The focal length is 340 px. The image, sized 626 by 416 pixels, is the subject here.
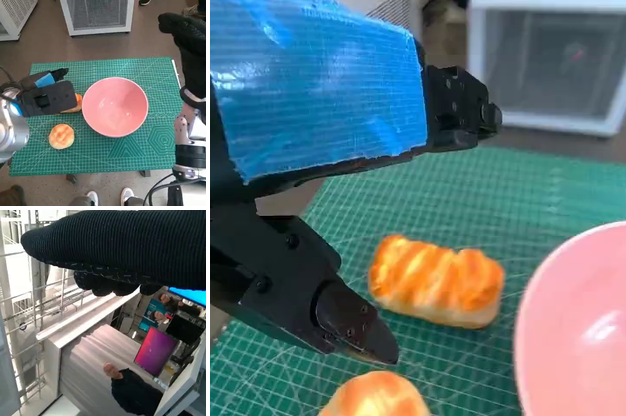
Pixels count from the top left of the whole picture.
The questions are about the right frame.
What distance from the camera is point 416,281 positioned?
26.5 cm

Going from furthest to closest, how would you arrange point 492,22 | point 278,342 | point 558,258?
point 492,22, point 278,342, point 558,258

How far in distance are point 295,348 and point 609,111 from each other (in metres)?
1.46

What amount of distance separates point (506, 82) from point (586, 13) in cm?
37.3

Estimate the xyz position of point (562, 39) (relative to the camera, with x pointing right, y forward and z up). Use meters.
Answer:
(0.522, 1.206, 0.606)

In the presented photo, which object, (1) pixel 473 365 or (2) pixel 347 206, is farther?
(2) pixel 347 206

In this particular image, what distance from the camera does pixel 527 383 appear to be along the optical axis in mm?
171

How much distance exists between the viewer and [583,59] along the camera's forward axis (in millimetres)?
1233

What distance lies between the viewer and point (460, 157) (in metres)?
0.41

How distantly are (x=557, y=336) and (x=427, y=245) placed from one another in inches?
4.66

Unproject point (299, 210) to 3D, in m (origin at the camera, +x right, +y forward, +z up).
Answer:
(-0.131, 0.382, -0.003)

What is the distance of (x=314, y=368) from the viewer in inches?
10.55

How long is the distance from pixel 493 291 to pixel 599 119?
138.9cm

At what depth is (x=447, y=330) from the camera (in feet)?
0.91

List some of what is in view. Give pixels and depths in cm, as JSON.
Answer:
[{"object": "oblong glazed loaf", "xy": [438, 279], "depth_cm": 26.3}]

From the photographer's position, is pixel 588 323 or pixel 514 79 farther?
pixel 514 79

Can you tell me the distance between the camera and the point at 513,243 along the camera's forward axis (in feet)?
1.07

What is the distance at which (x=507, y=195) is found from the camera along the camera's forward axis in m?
0.36
